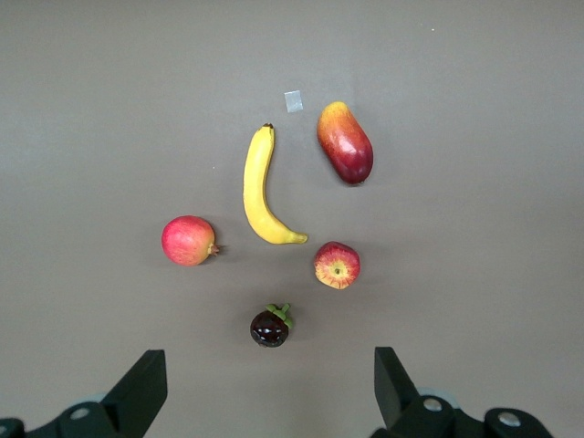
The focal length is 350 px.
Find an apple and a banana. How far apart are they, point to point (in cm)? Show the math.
Apple: pixel (337, 265), depth: about 51.5 cm
Banana: pixel (257, 187), depth: about 53.4 cm
Offset in the image plane: about 16.4 cm
Depth offset = 53.4 - 51.5 = 1.9 cm
Total distance = sqrt(offset in the image plane^2 + depth offset^2) = sqrt(16.4^2 + 1.9^2) = 16.5 cm
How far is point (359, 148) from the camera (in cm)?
49.6
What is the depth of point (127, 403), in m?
0.12
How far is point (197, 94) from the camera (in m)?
0.54
